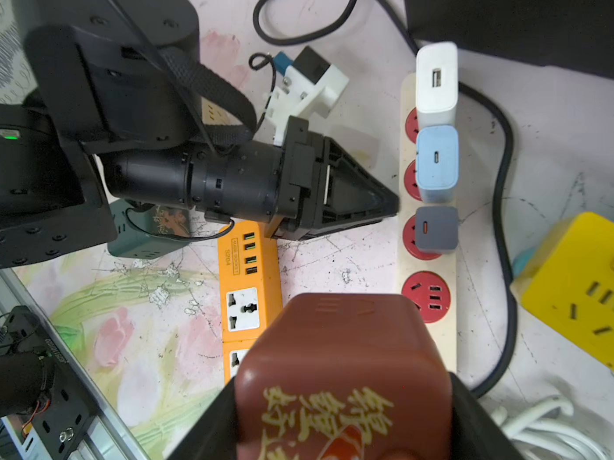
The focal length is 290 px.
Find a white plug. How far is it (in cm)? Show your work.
Pixel: (437, 79)
Opposite edges: (416, 86), (458, 86)
Apparent size = 458 - 416 = 42 px
Real size ~ 2.6 cm
Depth = focal length * real size / apparent size = 290 * 2.6 / 42 = 18.0 cm
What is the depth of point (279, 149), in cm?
20.2
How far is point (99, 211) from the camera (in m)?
0.16
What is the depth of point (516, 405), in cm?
22.6
